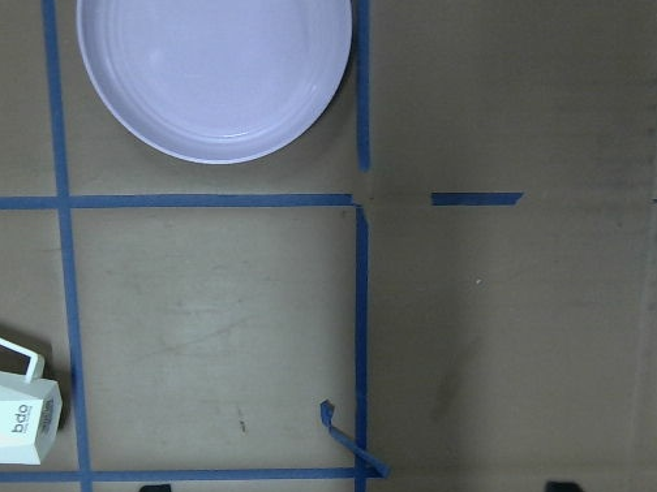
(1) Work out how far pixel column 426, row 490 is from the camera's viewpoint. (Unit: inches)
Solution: It's roughly 20.8 inches from the lens.
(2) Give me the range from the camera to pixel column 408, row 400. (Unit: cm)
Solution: Approximately 51.6 centimeters.
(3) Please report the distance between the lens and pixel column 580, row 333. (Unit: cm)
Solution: About 51.4 centimeters.
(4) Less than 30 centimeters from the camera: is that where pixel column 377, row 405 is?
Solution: no
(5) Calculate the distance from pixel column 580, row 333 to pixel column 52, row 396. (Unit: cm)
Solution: About 43.9 centimeters, straight-line.
